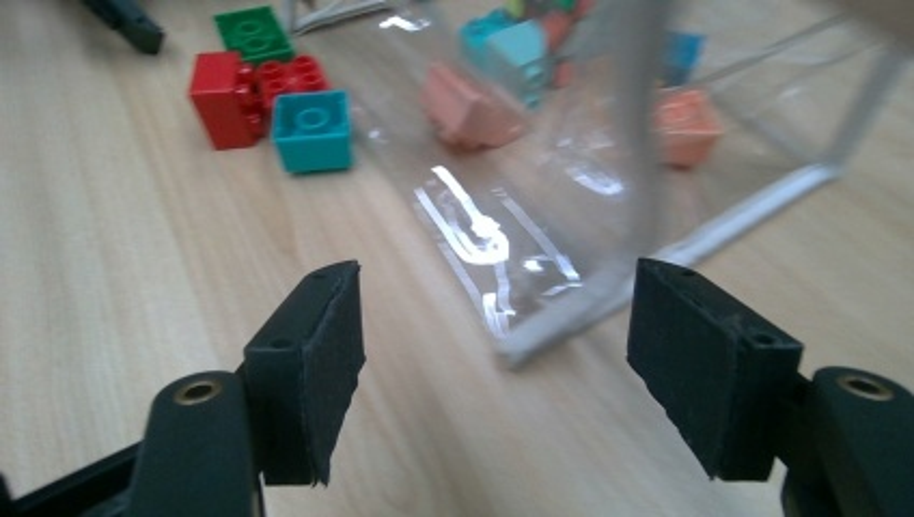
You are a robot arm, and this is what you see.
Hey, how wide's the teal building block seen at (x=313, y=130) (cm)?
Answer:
Approximately 3.3 cm
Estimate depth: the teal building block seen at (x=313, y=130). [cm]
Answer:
Approximately 20.4 cm
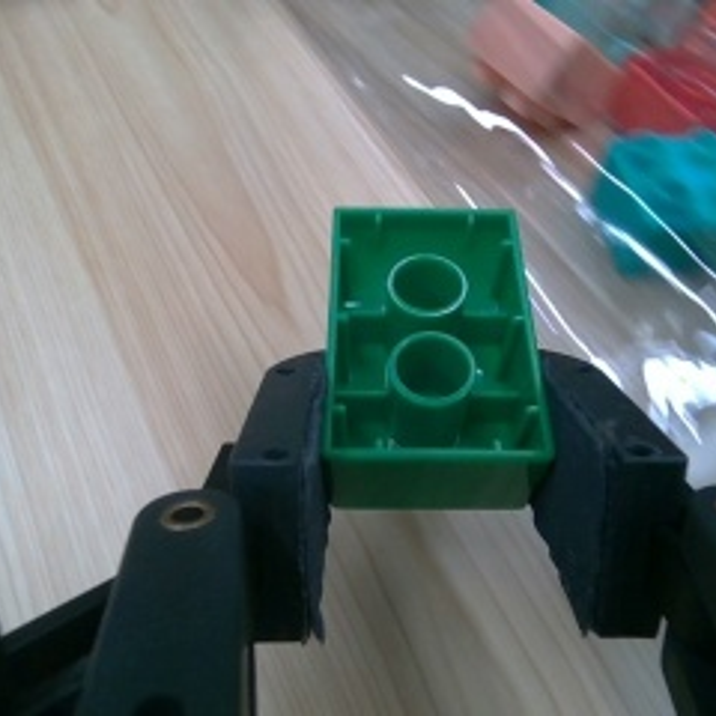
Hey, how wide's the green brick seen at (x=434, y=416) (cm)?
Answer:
Approximately 2.8 cm
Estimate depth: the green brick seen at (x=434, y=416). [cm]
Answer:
Approximately 8.4 cm
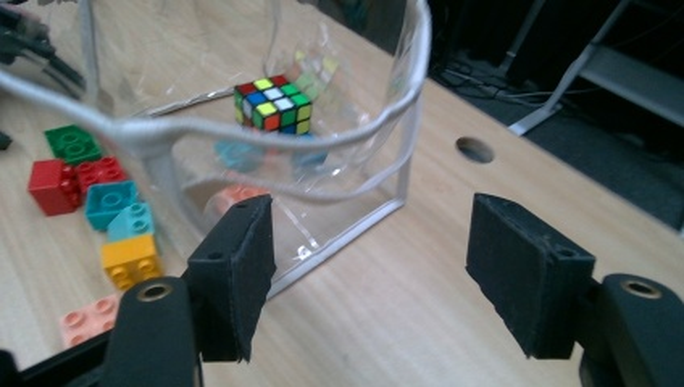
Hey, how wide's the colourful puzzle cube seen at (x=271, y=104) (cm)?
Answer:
Approximately 7.2 cm
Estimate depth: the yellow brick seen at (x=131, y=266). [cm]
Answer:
Approximately 23.4 cm
